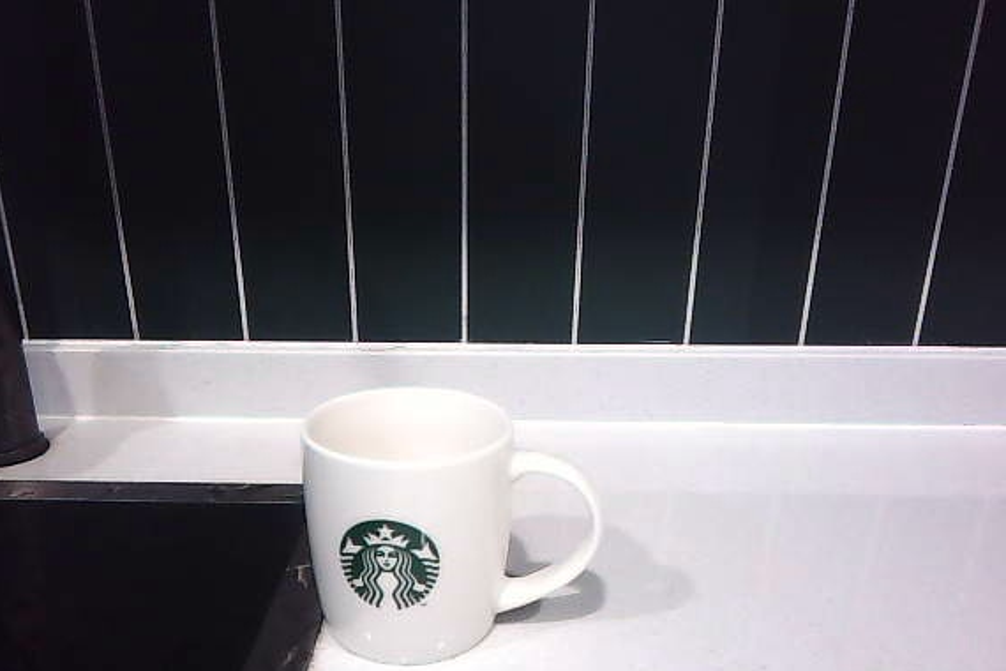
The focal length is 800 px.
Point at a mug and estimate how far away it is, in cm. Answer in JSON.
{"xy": [408, 523], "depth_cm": 29.1}
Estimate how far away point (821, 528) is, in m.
0.430
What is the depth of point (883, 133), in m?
0.508
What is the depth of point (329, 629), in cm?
33.9
